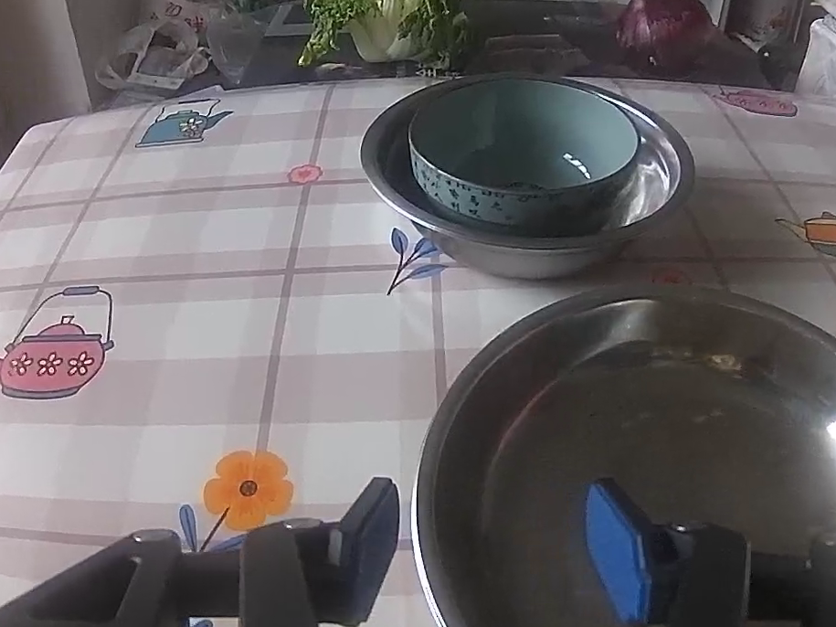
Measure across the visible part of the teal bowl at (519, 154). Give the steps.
True size ≈ 11.2 cm
Edges: (409, 142), (632, 167)
Apparent size = √((632 − 409)² + (167 − 142)²) = 224 px
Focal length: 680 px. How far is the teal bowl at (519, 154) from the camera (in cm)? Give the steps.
Distance from the camera = focal length × true size / apparent size = 680 × 11.2 / 224 = 34.0 cm
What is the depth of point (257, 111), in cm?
45.2
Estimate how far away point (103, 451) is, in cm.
25.3
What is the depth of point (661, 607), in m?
0.096
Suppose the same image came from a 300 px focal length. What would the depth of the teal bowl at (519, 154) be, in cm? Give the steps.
Distance from the camera = focal length × true size / apparent size = 300 × 11.2 / 224 = 15.0 cm
